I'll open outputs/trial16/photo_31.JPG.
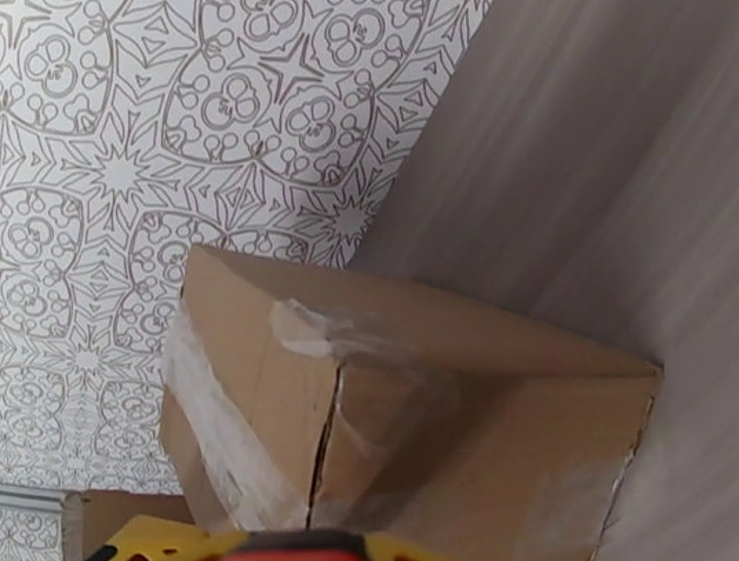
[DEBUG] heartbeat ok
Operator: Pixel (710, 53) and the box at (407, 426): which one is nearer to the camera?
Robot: It's the box at (407, 426).
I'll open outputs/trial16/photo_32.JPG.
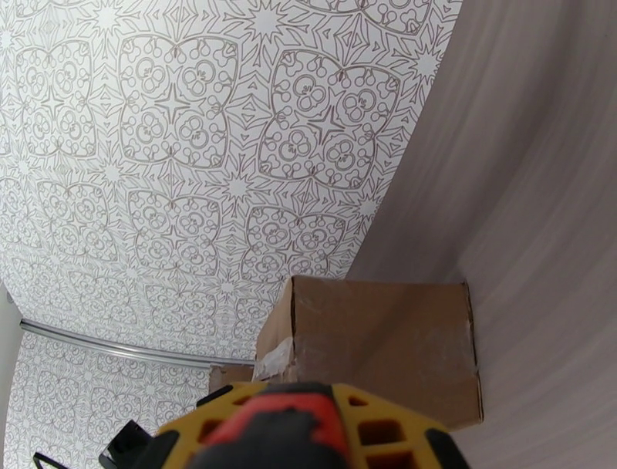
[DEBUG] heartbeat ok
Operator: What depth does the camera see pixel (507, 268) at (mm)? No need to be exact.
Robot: Roughly 217 millimetres.
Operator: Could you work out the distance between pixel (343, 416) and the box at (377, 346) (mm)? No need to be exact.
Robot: Close to 161 millimetres.
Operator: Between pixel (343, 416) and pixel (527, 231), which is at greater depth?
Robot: Pixel (527, 231) is further away.
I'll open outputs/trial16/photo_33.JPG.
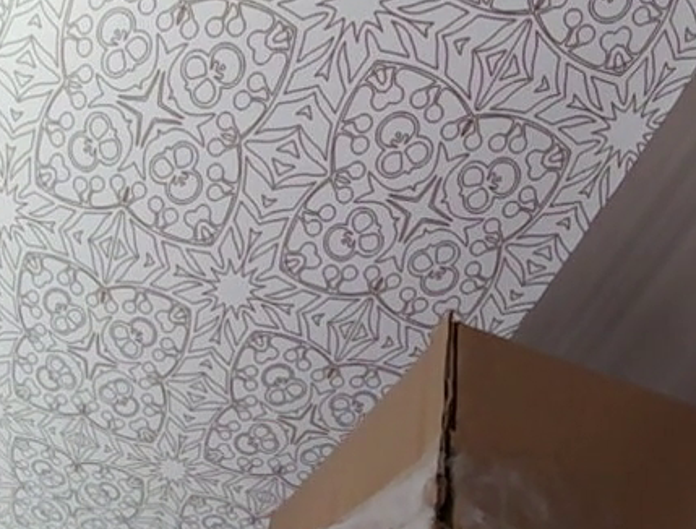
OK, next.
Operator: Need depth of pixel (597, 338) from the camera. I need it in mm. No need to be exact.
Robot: Roughly 411 millimetres from the viewpoint.
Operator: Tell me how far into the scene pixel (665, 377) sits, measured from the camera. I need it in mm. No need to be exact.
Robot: Maybe 334 millimetres.
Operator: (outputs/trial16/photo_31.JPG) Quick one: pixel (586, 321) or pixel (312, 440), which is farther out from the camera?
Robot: I'd go with pixel (586, 321).
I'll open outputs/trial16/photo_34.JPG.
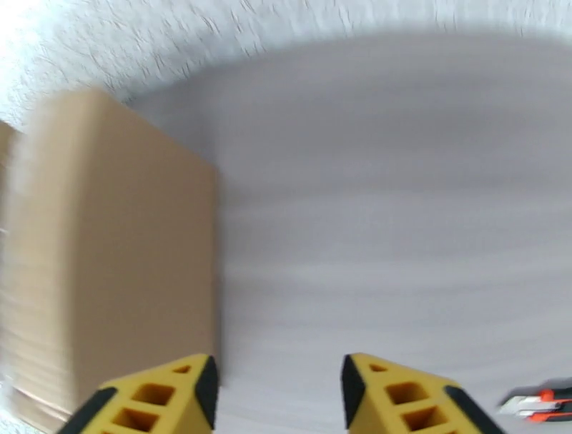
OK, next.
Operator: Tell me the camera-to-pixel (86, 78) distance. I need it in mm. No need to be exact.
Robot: 352 millimetres or so.
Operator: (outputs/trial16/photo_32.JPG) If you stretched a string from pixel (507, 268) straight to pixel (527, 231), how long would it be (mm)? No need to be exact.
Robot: They're about 35 millimetres apart.
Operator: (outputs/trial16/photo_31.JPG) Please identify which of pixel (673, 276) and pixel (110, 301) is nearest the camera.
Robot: pixel (673, 276)
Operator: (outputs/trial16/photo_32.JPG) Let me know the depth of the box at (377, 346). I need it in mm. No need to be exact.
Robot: Approximately 217 millimetres.
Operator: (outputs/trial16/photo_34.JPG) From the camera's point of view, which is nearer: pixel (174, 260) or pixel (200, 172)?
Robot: The closer one is pixel (174, 260).
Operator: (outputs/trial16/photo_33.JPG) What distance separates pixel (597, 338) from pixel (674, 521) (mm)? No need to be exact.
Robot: Close to 217 millimetres.
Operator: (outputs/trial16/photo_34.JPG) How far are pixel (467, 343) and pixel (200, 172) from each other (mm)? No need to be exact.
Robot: Roughly 276 millimetres.
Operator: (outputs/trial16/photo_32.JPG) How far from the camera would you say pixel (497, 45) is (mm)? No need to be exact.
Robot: Looks like 219 millimetres.
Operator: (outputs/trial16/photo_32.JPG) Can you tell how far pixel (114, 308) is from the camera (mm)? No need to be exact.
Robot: Estimated at 683 millimetres.
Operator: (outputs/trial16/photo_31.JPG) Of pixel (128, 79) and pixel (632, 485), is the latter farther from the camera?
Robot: No
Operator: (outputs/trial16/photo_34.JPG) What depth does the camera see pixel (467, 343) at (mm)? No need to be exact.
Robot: Estimated at 182 millimetres.
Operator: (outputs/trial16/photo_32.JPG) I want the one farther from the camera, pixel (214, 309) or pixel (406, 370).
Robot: It's pixel (214, 309).
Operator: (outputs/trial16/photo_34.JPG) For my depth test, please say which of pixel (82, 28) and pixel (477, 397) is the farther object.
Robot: I think pixel (82, 28).
